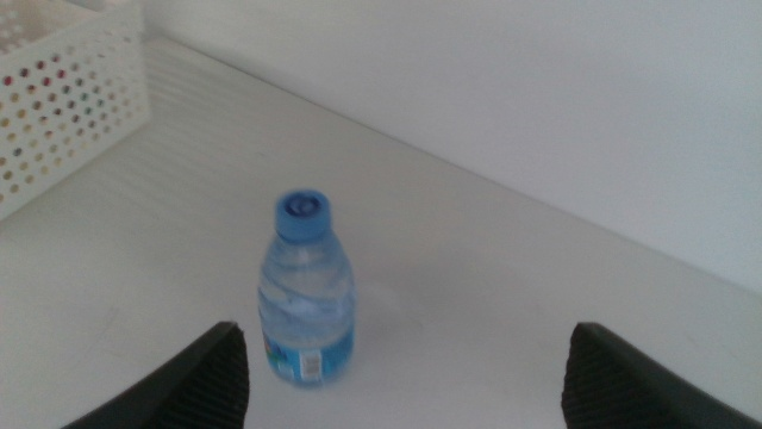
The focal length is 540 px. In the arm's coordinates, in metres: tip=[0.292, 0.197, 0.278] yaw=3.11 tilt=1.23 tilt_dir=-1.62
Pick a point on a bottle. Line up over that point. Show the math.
Bottle: pixel (306, 297)
Spot straight below the gripper: below the image
Error right in the image ≈ -0.043 m
Error up in the image ≈ 0.144 m
Image right, in the arm's axes = (cos(yaw), sin(yaw)) = (cos(3.11), sin(3.11)) = (-1.000, 0.032)
Image up, in the arm's axes = (-sin(yaw), cos(yaw)) = (-0.032, -1.000)
Move = error right × image right + error up × image up = -0.043 × (-1.000, 0.032) + 0.144 × (-0.032, -1.000) = (0.038, -0.145) m
Target = tip + move = (0.292, 0.197) + (0.038, -0.145) = (0.330, 0.052) m
Length of the move = √(0.038² + (-0.145)²) = 0.150 m
Lined up already (within 0.02 m)? 0.150 ≥ 0.02, so no
